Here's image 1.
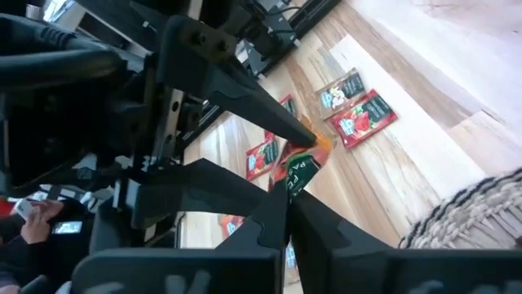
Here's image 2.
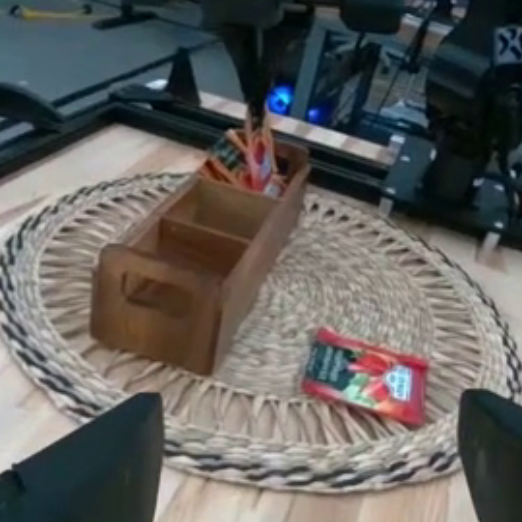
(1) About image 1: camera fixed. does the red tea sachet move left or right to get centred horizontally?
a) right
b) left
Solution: b)
